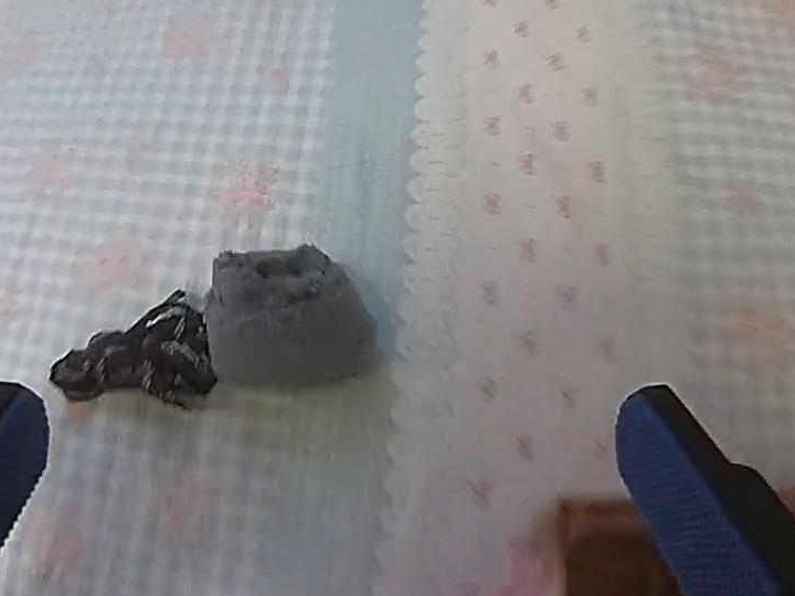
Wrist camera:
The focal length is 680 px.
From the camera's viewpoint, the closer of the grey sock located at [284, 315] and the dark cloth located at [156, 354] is the grey sock.
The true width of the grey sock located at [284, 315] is 83 millimeters.
